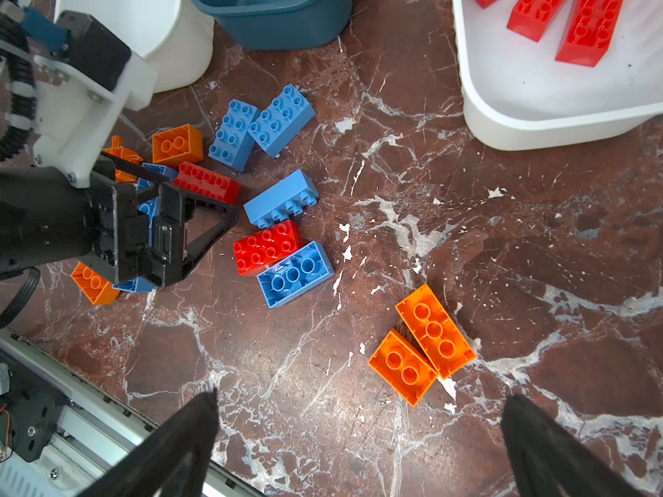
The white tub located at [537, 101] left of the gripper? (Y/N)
N.
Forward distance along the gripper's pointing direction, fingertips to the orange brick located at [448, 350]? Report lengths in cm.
Roughly 11 cm.
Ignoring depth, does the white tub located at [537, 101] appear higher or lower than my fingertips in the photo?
The white tub located at [537, 101] is higher in the photo.
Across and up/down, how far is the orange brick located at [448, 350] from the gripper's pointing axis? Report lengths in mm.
It's 76 mm to the right and 89 mm down in the gripper's frame.
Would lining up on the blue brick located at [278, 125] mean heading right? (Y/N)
N.
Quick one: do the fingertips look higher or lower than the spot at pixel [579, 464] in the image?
The fingertips are higher in the image.
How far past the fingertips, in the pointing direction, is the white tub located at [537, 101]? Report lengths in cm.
Approx. 22 cm.
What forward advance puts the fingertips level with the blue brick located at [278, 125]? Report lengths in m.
Roughly 0.24 m.
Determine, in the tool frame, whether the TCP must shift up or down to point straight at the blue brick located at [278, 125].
For pointing at the blue brick located at [278, 125], the required vertical shift in the gripper's own frame is up.
